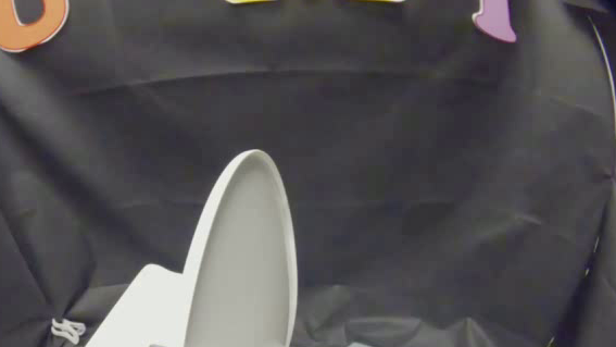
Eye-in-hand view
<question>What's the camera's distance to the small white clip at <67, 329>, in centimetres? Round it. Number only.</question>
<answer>87</answer>
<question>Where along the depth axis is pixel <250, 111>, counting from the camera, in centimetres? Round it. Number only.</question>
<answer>85</answer>
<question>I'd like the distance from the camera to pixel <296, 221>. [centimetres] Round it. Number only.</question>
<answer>97</answer>
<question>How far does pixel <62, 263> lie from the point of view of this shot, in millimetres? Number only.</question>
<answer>918</answer>
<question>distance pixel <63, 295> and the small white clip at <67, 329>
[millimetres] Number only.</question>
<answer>143</answer>
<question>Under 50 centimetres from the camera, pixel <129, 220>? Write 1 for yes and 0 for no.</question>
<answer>0</answer>
